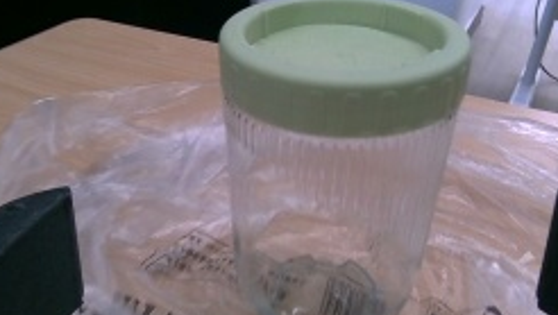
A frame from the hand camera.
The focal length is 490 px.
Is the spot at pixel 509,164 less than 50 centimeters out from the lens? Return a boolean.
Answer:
true
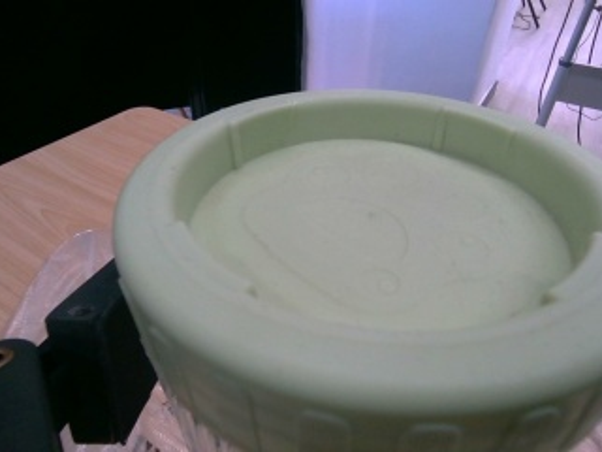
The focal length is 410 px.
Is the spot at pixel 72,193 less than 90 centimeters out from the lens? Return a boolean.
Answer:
true
